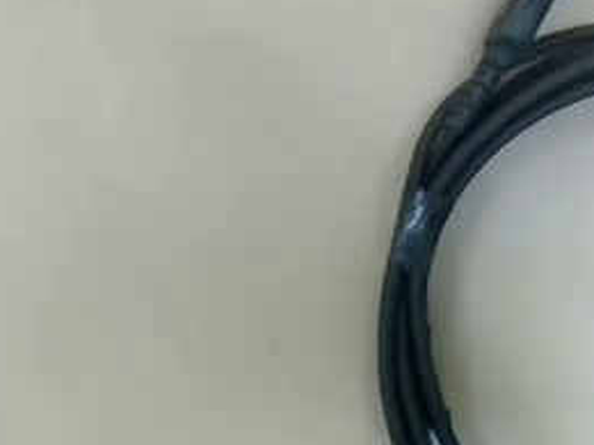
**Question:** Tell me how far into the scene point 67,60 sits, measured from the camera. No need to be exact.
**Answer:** Roughly 236 mm

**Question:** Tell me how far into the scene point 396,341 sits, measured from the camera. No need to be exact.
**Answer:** Roughly 215 mm

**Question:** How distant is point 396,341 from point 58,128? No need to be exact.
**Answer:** Roughly 116 mm

